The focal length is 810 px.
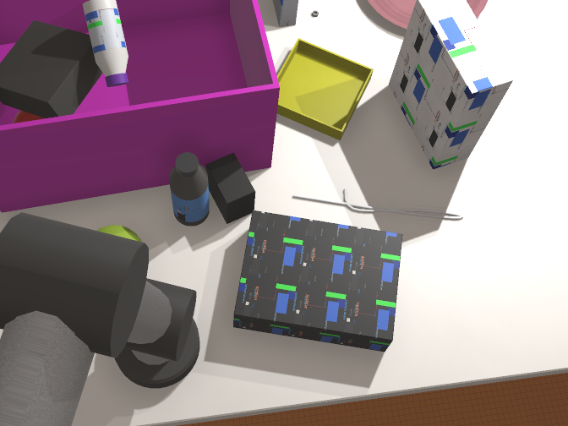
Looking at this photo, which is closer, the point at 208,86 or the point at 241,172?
the point at 241,172

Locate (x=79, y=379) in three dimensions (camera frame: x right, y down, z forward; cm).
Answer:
(-14.5, 11.8, 56.9)

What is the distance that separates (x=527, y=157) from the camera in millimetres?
1258

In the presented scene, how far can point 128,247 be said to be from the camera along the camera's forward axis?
1.897 feet

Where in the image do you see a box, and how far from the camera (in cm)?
[319,281], 108.7 cm

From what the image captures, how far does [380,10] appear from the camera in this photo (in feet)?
4.368

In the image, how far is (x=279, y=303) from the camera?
1071 mm

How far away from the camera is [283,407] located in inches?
42.42

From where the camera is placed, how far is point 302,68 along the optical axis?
129.5 centimetres

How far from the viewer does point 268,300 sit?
42.17 inches

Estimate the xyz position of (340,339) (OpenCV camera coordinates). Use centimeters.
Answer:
(7.6, 17.1, 109.0)

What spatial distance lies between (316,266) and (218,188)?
17.5 centimetres

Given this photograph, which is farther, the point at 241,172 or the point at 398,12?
the point at 398,12

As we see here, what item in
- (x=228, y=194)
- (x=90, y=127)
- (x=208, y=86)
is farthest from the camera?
(x=208, y=86)

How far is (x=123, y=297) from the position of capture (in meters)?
0.571

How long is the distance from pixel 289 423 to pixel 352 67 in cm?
77.5

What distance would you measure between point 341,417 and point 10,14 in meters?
1.012

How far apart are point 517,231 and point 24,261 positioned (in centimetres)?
83.4
